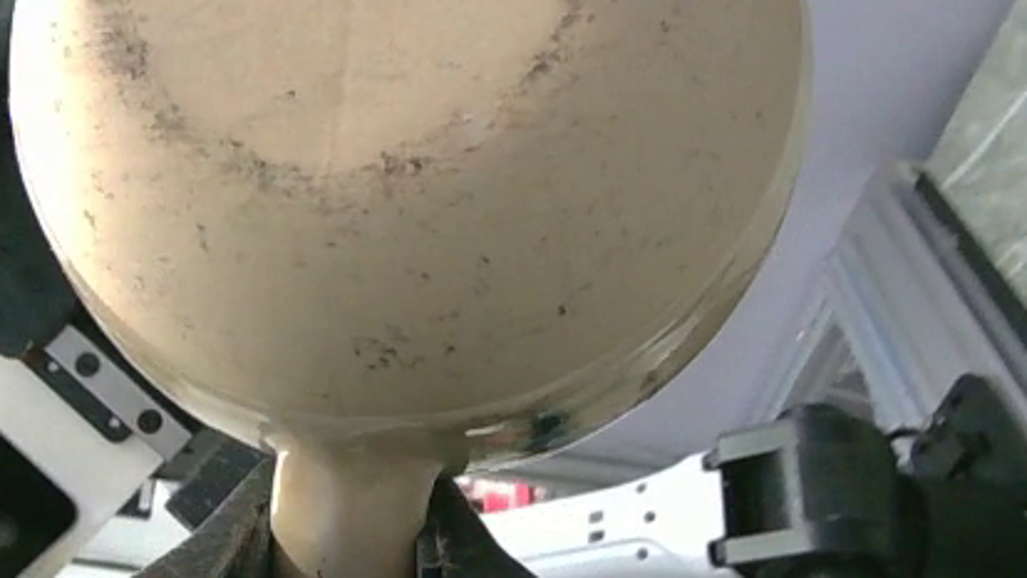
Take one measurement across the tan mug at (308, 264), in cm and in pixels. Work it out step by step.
Actual size ≈ 7.9 cm
Endpoints: (65, 264), (757, 264)
Size in pixels = 757 − 65 = 692 px
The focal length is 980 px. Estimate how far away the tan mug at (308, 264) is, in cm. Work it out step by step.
Distance from the camera = focal length × actual size ÷ size in pixels = 980 × 7.9 ÷ 692 = 11.2 cm
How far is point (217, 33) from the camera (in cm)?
10.8
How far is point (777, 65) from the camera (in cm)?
10.6
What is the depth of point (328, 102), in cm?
10.5
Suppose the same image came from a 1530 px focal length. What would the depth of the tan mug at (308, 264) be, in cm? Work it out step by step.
Distance from the camera = focal length × actual size ÷ size in pixels = 1530 × 7.9 ÷ 692 = 17.5 cm
